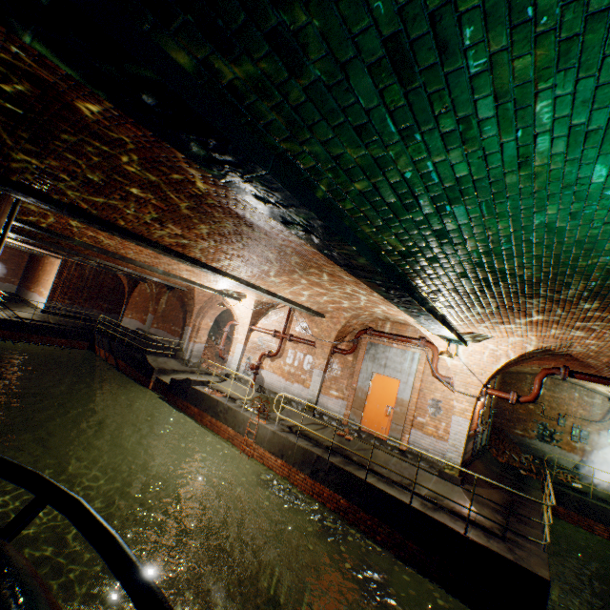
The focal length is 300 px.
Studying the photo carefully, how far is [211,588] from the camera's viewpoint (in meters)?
9.34

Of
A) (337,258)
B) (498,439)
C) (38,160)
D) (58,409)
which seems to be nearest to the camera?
(337,258)

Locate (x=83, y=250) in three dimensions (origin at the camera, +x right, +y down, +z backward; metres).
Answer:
(-9.77, -2.42, -13.45)

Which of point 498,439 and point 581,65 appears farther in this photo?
point 498,439

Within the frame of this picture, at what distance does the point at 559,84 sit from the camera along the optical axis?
150 centimetres

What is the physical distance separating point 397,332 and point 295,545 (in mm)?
7486

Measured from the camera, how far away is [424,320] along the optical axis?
21.0 ft

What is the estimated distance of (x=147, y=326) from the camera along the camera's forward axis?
852 inches

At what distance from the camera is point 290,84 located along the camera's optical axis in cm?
166

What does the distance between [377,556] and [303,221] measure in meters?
8.86

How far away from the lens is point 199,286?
1305cm

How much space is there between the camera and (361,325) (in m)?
12.1

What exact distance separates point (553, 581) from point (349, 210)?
18680 mm

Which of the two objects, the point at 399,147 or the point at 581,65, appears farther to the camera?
the point at 399,147

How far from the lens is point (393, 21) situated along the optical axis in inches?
52.7

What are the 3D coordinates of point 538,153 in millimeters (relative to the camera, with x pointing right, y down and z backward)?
(1488, -961, -1939)

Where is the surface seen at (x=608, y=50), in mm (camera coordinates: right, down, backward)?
(1317, -1102, -1323)

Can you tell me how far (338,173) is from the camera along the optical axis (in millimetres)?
2328

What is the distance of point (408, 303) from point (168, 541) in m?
12.0

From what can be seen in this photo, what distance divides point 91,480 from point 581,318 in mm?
17818

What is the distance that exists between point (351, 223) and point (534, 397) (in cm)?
860

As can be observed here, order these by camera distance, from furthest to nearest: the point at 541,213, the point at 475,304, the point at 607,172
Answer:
the point at 475,304 → the point at 541,213 → the point at 607,172

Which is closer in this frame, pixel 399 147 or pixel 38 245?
pixel 399 147
